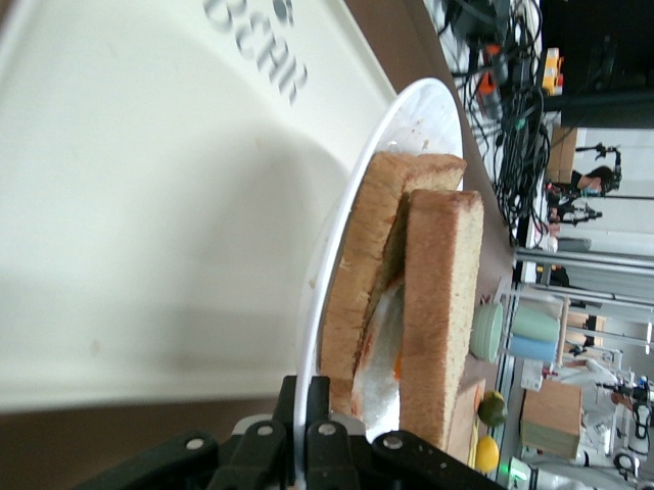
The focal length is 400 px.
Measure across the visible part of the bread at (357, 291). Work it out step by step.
Physical size ≈ 10.2 cm
Edges: (321, 370), (422, 155)
Size in the image = √((422 − 321)² + (370 − 155)²) = 238 px
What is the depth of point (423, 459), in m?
0.101
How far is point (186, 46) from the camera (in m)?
0.184
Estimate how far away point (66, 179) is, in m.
0.147
